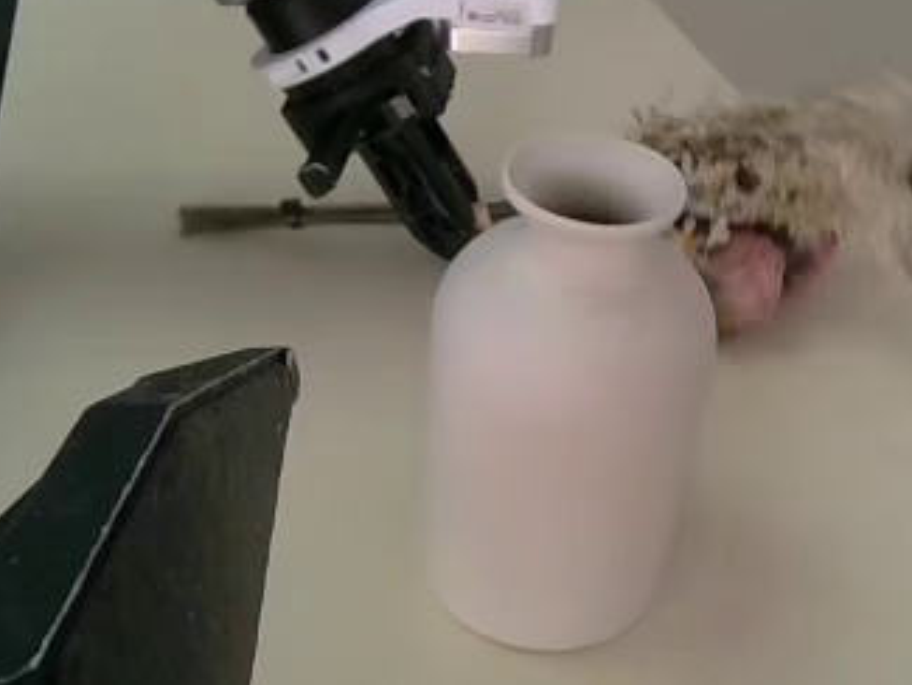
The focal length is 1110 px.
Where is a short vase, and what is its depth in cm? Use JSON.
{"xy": [554, 400], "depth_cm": 27.5}
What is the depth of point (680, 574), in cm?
36.3
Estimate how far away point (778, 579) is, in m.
0.365
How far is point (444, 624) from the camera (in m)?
0.336
